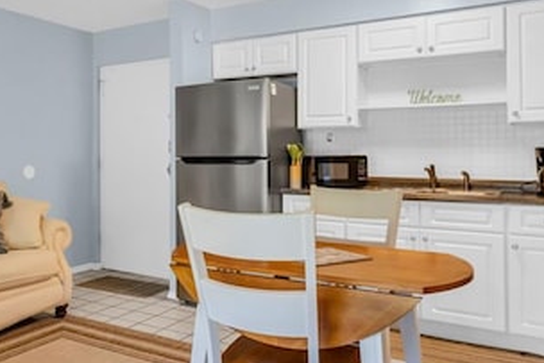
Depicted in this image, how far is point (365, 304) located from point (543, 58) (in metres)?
2.44

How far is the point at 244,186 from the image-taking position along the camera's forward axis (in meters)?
3.91

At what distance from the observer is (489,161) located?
13.1ft

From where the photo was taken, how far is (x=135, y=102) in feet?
16.1

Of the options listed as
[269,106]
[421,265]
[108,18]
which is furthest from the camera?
[108,18]

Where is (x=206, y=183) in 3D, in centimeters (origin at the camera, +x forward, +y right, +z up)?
(404, -51, -1)

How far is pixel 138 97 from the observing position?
4895 millimetres

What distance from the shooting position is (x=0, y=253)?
3.25 m

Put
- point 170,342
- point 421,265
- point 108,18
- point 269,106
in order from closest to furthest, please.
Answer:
point 421,265, point 170,342, point 269,106, point 108,18

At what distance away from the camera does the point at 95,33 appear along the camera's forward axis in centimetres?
511

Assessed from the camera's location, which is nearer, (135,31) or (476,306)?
(476,306)

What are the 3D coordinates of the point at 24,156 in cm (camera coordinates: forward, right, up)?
(436, -219, 22)

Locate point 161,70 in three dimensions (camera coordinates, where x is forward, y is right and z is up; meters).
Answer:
(4.78, -1.03, 1.03)

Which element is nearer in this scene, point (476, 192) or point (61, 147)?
point (476, 192)

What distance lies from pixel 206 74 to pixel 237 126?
2.64 ft

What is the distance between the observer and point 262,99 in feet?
12.7

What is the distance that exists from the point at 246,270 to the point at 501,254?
217cm

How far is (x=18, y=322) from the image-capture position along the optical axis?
11.3 ft

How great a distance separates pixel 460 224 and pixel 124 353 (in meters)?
2.17

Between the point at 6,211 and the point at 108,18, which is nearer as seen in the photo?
the point at 6,211

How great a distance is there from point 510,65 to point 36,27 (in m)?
3.72

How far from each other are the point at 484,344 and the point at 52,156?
3.65 m

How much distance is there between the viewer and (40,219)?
11.8 ft
